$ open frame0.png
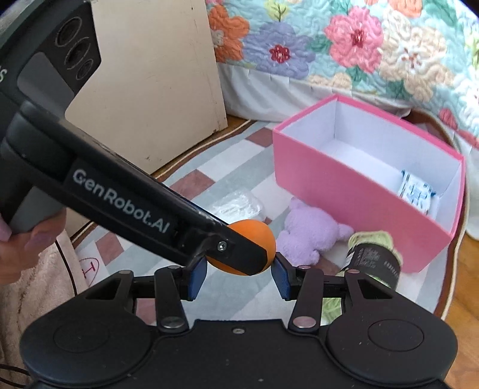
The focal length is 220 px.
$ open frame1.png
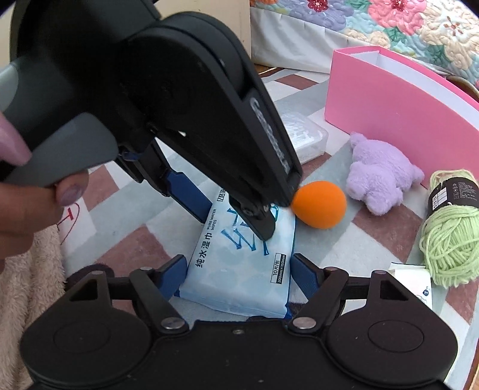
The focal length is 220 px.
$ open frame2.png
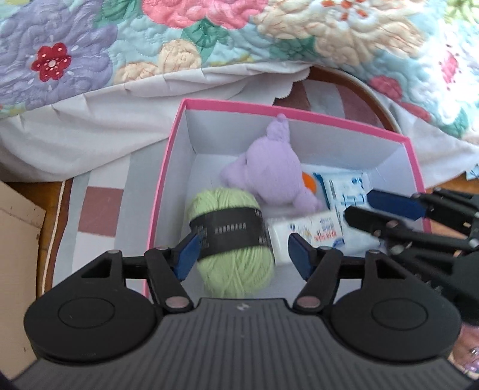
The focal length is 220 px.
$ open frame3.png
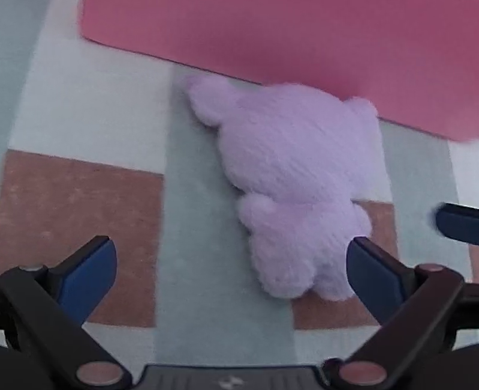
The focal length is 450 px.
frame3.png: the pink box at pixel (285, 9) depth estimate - 183 mm
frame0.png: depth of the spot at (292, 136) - 347 mm
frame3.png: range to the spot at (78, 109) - 194 mm
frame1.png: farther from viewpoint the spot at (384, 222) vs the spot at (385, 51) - The spot at (385, 51)
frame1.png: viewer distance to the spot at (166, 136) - 84 mm
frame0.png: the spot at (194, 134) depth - 486 mm
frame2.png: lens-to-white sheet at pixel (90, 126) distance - 233 mm
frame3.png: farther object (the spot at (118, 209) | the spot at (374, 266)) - The spot at (118, 209)
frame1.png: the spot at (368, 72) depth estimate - 187 mm
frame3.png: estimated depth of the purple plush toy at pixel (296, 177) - 186 mm
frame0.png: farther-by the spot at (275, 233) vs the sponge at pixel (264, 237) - 177 mm
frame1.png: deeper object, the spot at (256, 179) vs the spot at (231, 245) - The spot at (231, 245)
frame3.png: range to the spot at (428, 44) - 198 mm
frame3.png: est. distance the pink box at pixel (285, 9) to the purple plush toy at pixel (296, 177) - 73 mm
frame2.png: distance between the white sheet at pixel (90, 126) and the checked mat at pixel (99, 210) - 114 mm
